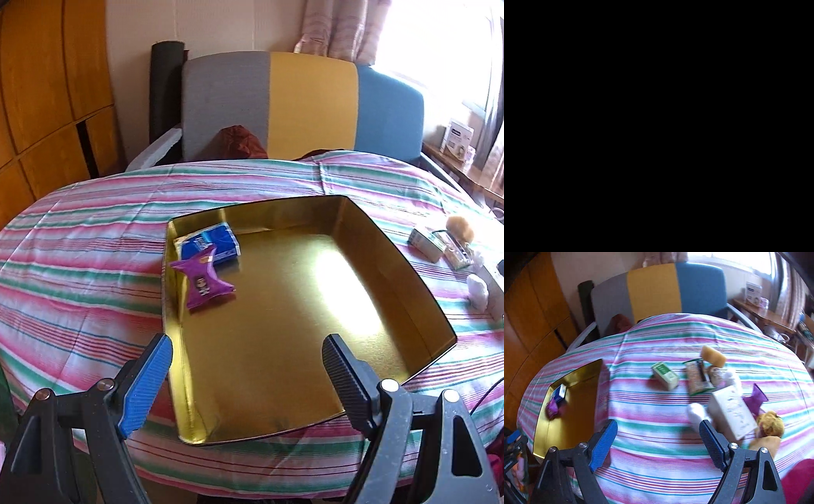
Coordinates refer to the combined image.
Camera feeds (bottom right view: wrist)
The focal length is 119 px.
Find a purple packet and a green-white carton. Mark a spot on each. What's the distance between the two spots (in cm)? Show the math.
Purple packet: at (756, 399), depth ≈ 19.3 cm
Green-white carton: at (665, 376), depth ≈ 26.9 cm
Offset across the image ≈ 20.4 cm
Depth offset = 26.9 - 19.3 = 7.6 cm
Total distance = √(offset across the image² + depth offset²) = √(20.4² + 7.6²) = 21.8 cm
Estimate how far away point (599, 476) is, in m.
0.170
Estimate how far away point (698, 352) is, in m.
0.349
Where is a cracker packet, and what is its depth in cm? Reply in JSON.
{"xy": [698, 378], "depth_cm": 26.1}
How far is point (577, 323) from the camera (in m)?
1.126
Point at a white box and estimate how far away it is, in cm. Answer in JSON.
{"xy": [732, 409], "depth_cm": 17.4}
